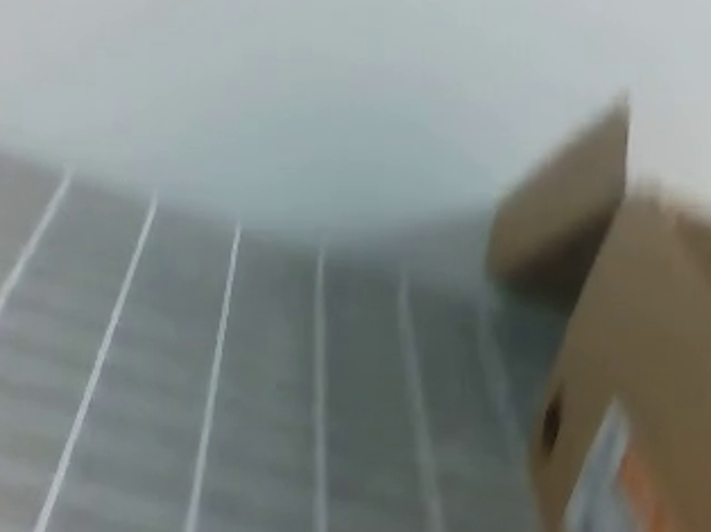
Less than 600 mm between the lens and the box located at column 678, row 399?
yes
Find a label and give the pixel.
column 621, row 521
